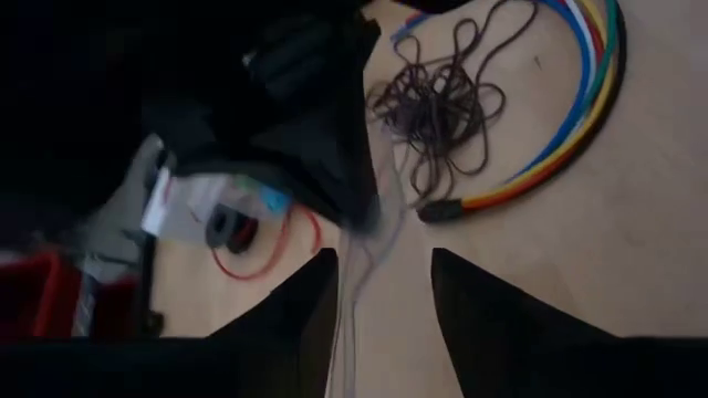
(1) depth check: pixel <383, 182> vs pixel <618, 65>, which is farther
Solution: pixel <383, 182>
(2) From where this photo was taken, how far away is pixel <672, 35>?
Solution: 23.6 cm
(3) Does the camera see pixel <426, 344> from a shorter distance than pixel <393, 102>?
Solution: yes
(4) Please determine how far apart pixel <480, 331> and pixel <618, 65> are.
Solution: 26.4 cm
(5) Need the farther of pixel <480, 331> and pixel <414, 265> from the camera.
Solution: pixel <414, 265>
